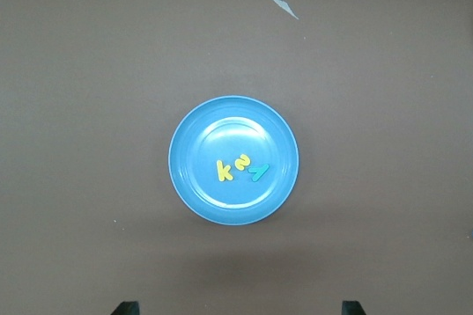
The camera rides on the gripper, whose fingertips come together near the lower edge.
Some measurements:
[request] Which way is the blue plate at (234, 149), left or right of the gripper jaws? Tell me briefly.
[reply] Left for the blue plate at (234, 149).
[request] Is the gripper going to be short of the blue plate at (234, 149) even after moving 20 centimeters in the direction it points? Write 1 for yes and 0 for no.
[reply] 1
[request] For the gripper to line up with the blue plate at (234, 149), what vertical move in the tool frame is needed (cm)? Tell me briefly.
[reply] Roughly 7.7 centimeters up.
